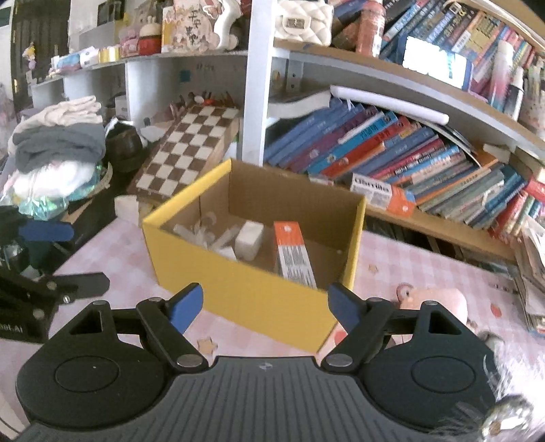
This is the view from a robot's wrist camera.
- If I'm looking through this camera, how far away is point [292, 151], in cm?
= 55.4
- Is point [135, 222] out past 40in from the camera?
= Nope
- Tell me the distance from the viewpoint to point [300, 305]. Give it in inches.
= 9.3
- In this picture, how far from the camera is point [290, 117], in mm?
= 467
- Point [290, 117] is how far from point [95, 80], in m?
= 0.870
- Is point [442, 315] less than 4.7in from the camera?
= Yep
